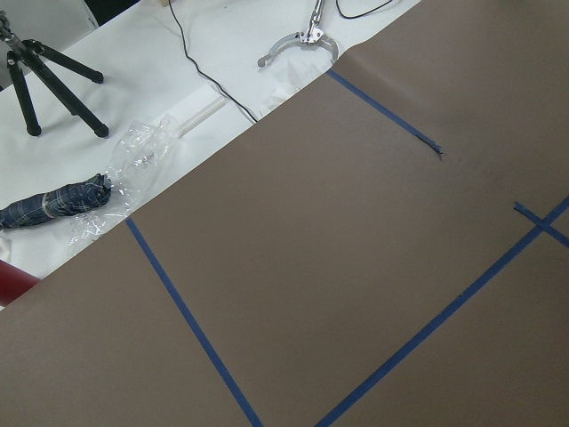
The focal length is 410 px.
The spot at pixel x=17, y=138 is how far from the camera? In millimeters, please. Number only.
933
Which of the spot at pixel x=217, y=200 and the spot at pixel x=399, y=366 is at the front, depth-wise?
spot at pixel x=399, y=366
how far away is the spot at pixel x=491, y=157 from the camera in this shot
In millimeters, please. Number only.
550
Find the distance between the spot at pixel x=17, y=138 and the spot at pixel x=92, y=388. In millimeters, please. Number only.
682
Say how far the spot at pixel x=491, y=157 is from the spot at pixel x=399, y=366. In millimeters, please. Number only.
300
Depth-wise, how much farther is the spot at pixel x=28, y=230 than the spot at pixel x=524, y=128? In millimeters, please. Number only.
226
